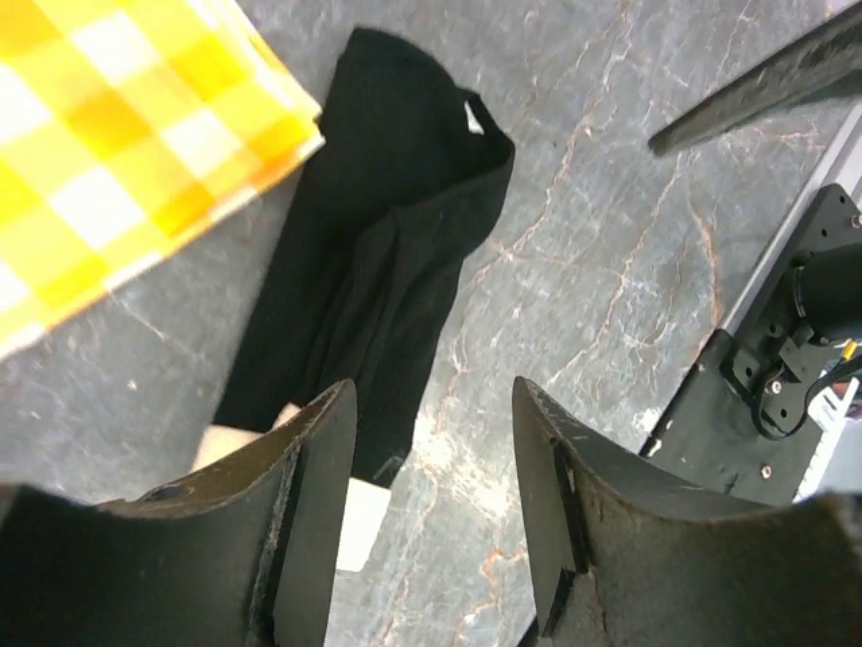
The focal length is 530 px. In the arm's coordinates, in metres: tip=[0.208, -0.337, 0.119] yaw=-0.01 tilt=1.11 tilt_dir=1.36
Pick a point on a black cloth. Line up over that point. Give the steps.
Black cloth: pixel (402, 192)
Where the gripper would land: (352, 406)
Error right in the image ≈ 0.019 m
Error up in the image ≈ 0.103 m
Image right, in the arm's axes = (cos(yaw), sin(yaw)) = (cos(-0.01), sin(-0.01)) = (1.000, -0.010)
Image up, in the arm's axes = (-sin(yaw), cos(yaw)) = (0.010, 1.000)
Move = error right × image right + error up × image up = 0.019 × (1.000, -0.010) + 0.103 × (0.010, 1.000) = (0.020, 0.103) m
New position = tip + move = (0.208, -0.337) + (0.020, 0.103) = (0.228, -0.234) m
Distance to move = √(0.020² + 0.103²) = 0.105 m
Lined up before moving (within 0.02 m)? 0.105 ≥ 0.02, so no
